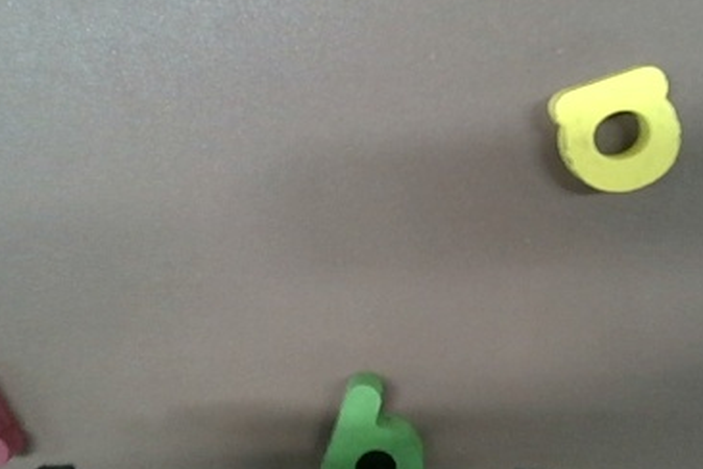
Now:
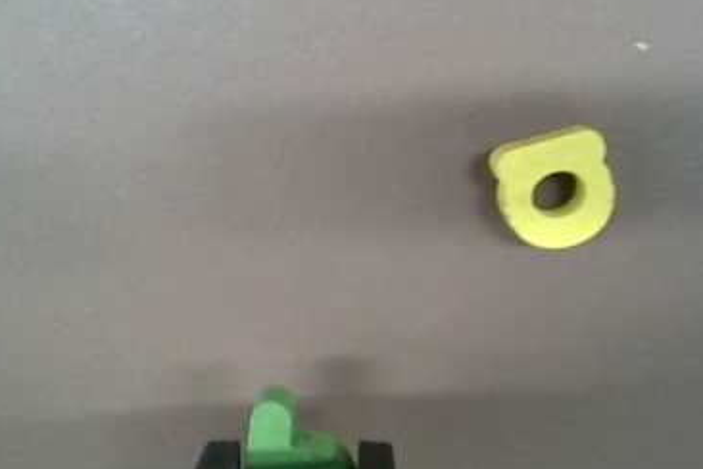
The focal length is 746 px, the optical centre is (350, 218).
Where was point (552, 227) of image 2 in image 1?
[616, 170]
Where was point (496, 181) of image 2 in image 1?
[556, 126]
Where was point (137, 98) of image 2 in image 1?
[198, 66]
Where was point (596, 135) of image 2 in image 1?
[657, 71]
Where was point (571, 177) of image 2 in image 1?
[634, 117]
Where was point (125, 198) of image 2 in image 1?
[190, 165]
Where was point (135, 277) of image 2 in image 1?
[201, 244]
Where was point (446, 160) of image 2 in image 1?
[504, 109]
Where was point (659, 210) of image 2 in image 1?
out of view
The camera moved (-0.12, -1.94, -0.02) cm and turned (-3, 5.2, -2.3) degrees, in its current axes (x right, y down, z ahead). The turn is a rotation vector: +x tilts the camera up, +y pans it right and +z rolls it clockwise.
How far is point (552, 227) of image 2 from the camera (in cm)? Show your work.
In image 1: (616, 170)
Lens distortion: small
With the camera's turn undone = (616, 170) rotated by (3, -5.2, 2.3) degrees = (545, 142)
Disparity in y = 142 - 227 = -85 px
Pixels from centre = 142 - 218 = -76 px
Depth = (focal length * move down - pixels from centre * move ahead) / disparity = (746 * (-1.94) - (-76) * (-0.02)) / (-85) = (-1447.24 - 1.52) / (-85) = -1448.76 / (-85) = 17.0 cm
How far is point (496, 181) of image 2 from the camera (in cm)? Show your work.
In image 1: (556, 126)
Lens distortion: small
With the camera's turn undone = (556, 126) rotated by (3, -5.2, 2.3) degrees = (490, 95)
Disparity in y = 95 - 181 = -86 px
Pixels from centre = 95 - 218 = -123 px
Depth = (focal length * move down - pixels from centre * move ahead) / disparity = (746 * (-1.94) - (-123) * (-0.02)) / (-86) = (-1447.24 - 2.46) / (-86) = -1449.7 / (-86) = 16.9 cm
